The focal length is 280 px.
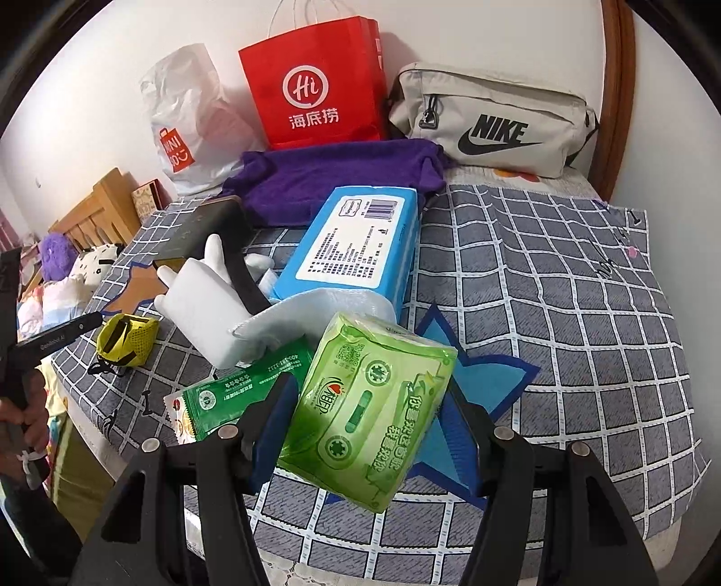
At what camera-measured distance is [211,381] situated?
19.7 centimetres

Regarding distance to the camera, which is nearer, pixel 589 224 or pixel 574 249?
pixel 574 249

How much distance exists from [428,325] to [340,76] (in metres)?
0.412

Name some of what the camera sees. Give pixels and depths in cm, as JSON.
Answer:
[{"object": "purple towel", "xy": [333, 176], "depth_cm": 41.0}, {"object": "blue tissue box", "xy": [356, 243], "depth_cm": 21.3}, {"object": "green tissue pack", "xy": [373, 411], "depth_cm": 9.4}, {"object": "grey Nike pouch", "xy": [495, 122], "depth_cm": 32.6}, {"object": "cover", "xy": [585, 315], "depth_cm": 20.2}, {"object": "white foam block", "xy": [203, 310], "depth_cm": 17.6}]

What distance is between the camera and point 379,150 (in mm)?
415

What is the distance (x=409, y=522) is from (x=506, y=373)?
121 millimetres

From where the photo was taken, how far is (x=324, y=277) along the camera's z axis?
196mm

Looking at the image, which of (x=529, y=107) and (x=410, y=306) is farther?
(x=529, y=107)

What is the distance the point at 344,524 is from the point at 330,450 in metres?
0.095

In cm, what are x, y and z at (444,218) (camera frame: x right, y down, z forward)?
(9.4, -10.6, 31.2)

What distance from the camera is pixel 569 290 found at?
8.62 inches

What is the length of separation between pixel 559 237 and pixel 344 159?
365 millimetres

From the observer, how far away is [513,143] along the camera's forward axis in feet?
1.110

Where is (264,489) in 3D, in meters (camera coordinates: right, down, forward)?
(-0.073, 0.131, 0.158)

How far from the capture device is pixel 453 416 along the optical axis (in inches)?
3.51

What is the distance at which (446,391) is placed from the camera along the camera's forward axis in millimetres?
99

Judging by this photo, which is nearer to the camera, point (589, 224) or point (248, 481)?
point (248, 481)

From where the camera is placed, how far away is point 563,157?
0.336 m
